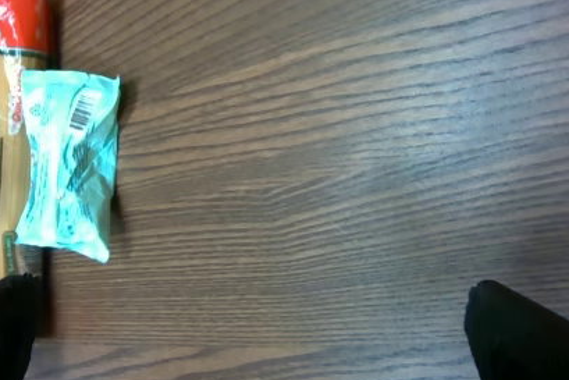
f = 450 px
Question: How big is the teal packet seen at (70, 98) along its longest side?
Options: 11.9 cm | 23.6 cm | 16.7 cm | 8.5 cm
Answer: 11.9 cm

Question: Ignore everything else; how wide is the teal packet seen at (70, 98)?
Options: 5.6 cm | 12.1 cm
Answer: 5.6 cm

Question: What's the z-distance of the printed barcode seen at (79, 123) from the camera?
Options: 42.1 cm | 20.6 cm | 29.5 cm
Answer: 29.5 cm

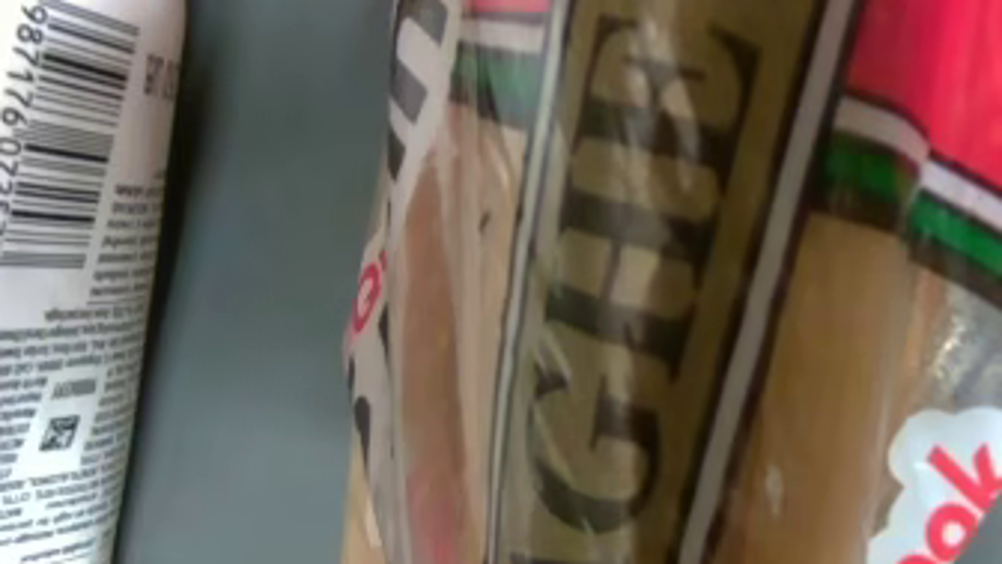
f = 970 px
Question: How big is the white barcode label seen at (67, 88) along its longest side?
Options: 0.8 cm | 2.6 cm | 1.4 cm
Answer: 2.6 cm

Question: Ignore everything else; how wide is the white barcode label seen at (67, 88) (centimeters)?
Answer: 1.1 cm

Question: What's the z-distance of the white barcode label seen at (67, 88) from the camera?
Options: 5.3 cm | 9.5 cm | 2.9 cm
Answer: 9.5 cm

